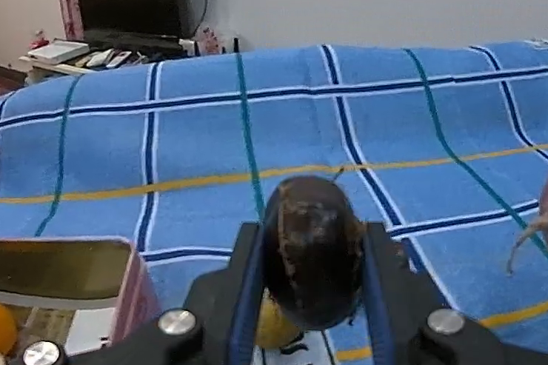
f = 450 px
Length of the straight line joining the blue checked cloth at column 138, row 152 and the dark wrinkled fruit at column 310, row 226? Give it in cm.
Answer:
25.9
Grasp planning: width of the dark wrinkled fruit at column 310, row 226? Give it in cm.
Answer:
2.4
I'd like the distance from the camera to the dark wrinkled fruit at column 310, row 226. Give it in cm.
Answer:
10.7
